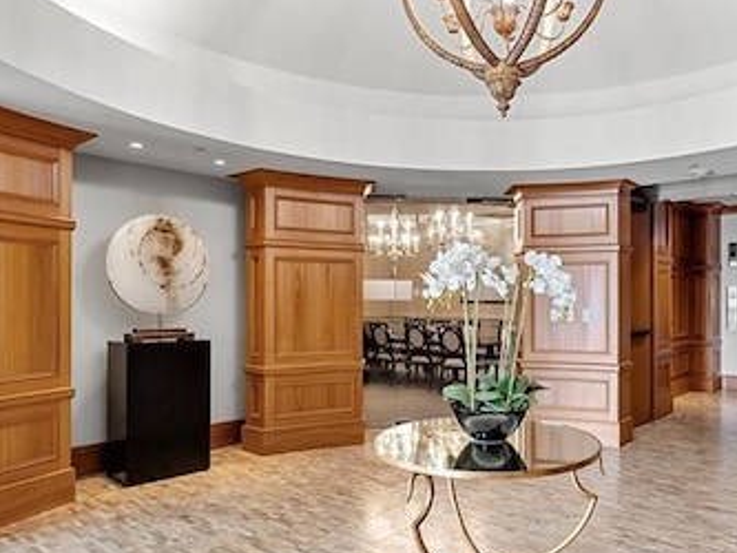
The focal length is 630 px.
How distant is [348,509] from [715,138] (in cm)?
392

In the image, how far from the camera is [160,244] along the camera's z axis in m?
5.26

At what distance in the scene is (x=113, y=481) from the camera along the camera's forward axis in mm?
5369

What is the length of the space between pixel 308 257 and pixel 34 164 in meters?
2.39

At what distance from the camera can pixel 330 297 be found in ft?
20.9

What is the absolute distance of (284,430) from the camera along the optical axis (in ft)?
20.0

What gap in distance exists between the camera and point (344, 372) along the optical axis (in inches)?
253

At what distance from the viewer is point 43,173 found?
4752 mm

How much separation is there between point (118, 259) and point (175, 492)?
1824 mm

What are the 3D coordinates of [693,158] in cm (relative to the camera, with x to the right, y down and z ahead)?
(273, -99, 499)

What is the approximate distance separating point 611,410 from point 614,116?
2.85m

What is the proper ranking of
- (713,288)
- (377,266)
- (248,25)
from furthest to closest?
(377,266) → (713,288) → (248,25)

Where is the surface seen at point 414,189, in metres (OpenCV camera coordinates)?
(0.55, -0.95, 6.96)

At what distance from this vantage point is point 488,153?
18.8 feet

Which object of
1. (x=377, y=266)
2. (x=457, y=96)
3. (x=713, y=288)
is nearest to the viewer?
(x=457, y=96)

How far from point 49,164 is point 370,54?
8.17ft

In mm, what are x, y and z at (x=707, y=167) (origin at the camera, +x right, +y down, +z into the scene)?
(3033, -980, 5302)

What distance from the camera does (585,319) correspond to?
620 centimetres

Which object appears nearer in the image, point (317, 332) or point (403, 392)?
point (317, 332)

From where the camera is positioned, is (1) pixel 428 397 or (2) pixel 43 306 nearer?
(2) pixel 43 306

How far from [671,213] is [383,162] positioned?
17.1 ft

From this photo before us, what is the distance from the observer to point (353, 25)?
16.3ft
